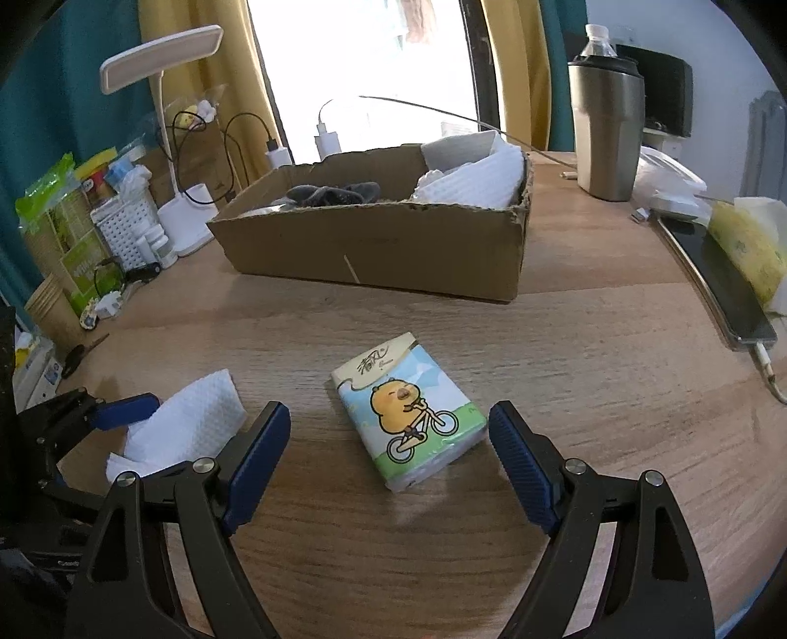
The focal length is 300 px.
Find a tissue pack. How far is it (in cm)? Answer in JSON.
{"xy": [413, 420], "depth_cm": 11.3}
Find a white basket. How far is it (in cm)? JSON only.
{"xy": [140, 207], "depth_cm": 32.3}
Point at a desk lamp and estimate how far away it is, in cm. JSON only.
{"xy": [184, 218], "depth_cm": 36.1}
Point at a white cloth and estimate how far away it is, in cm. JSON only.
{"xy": [197, 420], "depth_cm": 14.8}
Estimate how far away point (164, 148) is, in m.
0.295
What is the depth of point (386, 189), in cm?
27.7
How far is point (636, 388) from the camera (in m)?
0.118
